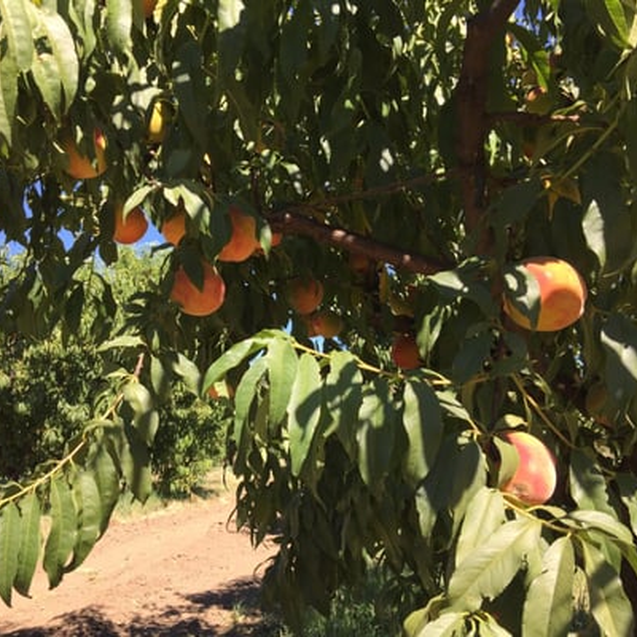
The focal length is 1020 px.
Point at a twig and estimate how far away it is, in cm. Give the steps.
Location: (354, 242)
Opposite edges: (268, 215), (449, 268)
Size in the image = √((449 − 268)² + (268 − 215)²) = 189 px
Actual size ≈ 23.0 cm
Depth = focal length × actual size / size in the image = 1020 × 23.0 / 189 = 124.1 cm
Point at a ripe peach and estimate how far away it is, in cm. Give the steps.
Location: (551, 295)
Opposite edges: (537, 330), (566, 261)
Size in the image = √((566 − 537)² + (330 − 261)²) = 75 px
Actual size ≈ 7.4 cm
Depth = focal length × actual size / size in the image = 1020 × 7.4 / 75 = 100.6 cm
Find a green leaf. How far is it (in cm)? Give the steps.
Location: (303, 411)
Opposite edges: (297, 475), (309, 354)
Size in the image = √((309 − 297)² + (475 − 354)²) = 122 px
Actual size ≈ 11.1 cm
Depth = focal length × actual size / size in the image = 1020 × 11.1 / 122 = 92.8 cm
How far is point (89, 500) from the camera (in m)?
1.01
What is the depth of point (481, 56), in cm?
114.8
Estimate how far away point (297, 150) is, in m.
1.43
